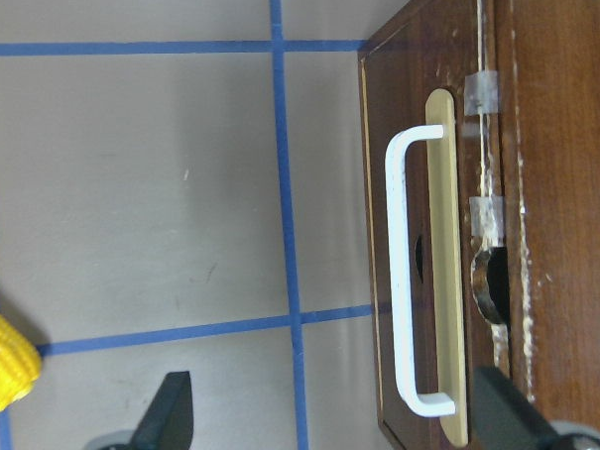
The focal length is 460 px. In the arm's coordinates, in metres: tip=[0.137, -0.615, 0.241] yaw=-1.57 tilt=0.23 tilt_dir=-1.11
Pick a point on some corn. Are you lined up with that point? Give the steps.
Corn: pixel (7, 363)
Where the gripper would land: (251, 278)
Error right in the picture ≈ -0.181 m
Error up in the picture ≈ -0.048 m
Picture right, in the arm's axes = (cos(yaw), sin(yaw)) = (cos(-1.57), sin(-1.57)) = (0.001, -1.000)
Picture up, in the arm's axes = (-sin(yaw), cos(yaw)) = (1.000, 0.001)
Move = error right * picture right + error up * picture up = -0.181 * (0.001, -1.000) + (-0.048) * (1.000, 0.001) = (-0.048, 0.181) m
Target = tip + move = (0.137, -0.615) + (-0.048, 0.181) = (0.089, -0.434) m
Length of the move = sqrt((-0.048)^2 + 0.181^2) = 0.187 m
Lined up (within 0.02 m)? 0.187 >= 0.02, so no
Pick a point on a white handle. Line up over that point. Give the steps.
White handle: pixel (436, 404)
Where the gripper would land: (251, 278)
Error right in the picture ≈ 0.084 m
Error up in the picture ≈ -0.051 m
Picture right, in the arm's axes = (cos(yaw), sin(yaw)) = (cos(-1.57), sin(-1.57)) = (0.001, -1.000)
Picture up, in the arm's axes = (-sin(yaw), cos(yaw)) = (1.000, 0.001)
Move = error right * picture right + error up * picture up = 0.084 * (0.001, -1.000) + (-0.051) * (1.000, 0.001) = (-0.051, -0.084) m
Target = tip + move = (0.137, -0.615) + (-0.051, -0.084) = (0.086, -0.699) m
Length of the move = sqrt((-0.051)^2 + (-0.084)^2) = 0.098 m
Lined up before the move (within 0.02 m)? 0.098 >= 0.02, so no
